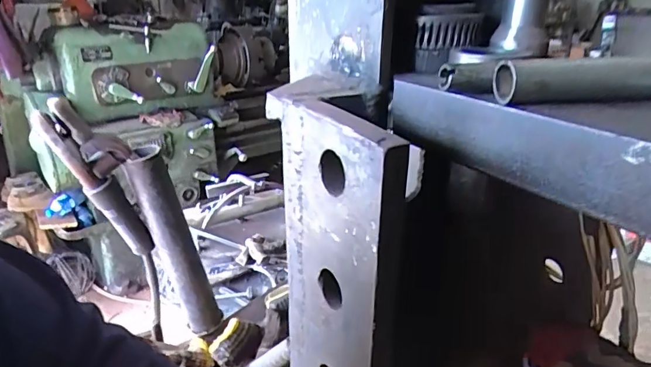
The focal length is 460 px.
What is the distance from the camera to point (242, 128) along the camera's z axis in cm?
232.5

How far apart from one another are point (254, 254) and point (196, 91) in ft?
4.796

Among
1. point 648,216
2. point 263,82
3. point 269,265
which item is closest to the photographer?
point 648,216

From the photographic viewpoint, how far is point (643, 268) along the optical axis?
2.265m

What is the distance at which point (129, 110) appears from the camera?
205.2 cm

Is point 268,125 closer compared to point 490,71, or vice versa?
point 490,71

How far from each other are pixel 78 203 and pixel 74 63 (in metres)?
0.615

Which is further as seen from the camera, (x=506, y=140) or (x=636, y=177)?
(x=506, y=140)

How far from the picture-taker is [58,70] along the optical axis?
6.377 ft

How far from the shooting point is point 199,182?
7.101ft

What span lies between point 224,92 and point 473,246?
2.303m

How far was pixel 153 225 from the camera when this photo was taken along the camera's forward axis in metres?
0.618

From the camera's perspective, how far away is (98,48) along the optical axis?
6.441 feet

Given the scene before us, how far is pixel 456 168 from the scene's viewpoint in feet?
1.630

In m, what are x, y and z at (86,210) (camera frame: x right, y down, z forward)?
(-1.091, 0.122, 2.108)

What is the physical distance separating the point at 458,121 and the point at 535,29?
0.128 m

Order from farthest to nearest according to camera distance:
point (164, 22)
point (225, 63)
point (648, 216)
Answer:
point (225, 63)
point (164, 22)
point (648, 216)

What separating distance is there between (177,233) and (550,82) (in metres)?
0.514

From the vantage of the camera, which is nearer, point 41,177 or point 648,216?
point 648,216

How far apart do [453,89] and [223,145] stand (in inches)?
83.49

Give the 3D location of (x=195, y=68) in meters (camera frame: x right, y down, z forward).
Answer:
(-0.602, -0.529, 2.134)

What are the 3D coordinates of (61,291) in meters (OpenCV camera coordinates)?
(-0.181, 0.074, 0.316)

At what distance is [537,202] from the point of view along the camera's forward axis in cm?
50.9
